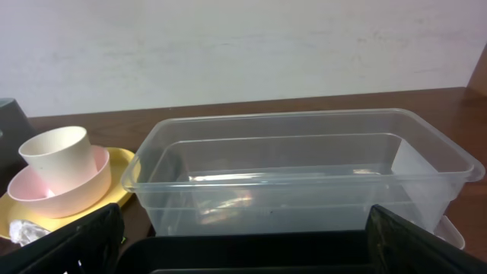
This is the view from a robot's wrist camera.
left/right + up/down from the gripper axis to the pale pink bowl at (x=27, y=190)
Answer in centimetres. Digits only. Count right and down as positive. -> (-27.6, 12.4)
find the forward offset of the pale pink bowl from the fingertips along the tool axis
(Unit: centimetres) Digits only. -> 18.3
